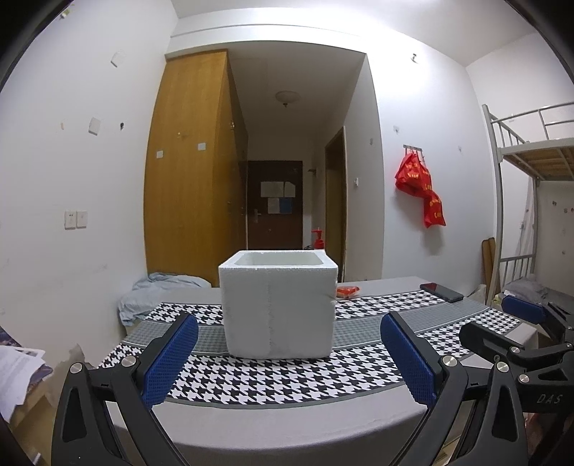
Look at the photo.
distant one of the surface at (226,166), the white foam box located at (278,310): surface at (226,166)
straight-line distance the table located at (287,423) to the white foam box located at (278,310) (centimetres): 17
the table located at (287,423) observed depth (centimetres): 20
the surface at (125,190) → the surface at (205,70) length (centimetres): 120
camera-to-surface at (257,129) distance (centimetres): 353
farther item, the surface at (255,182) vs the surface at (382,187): surface at (255,182)
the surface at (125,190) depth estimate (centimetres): 117
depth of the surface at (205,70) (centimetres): 131
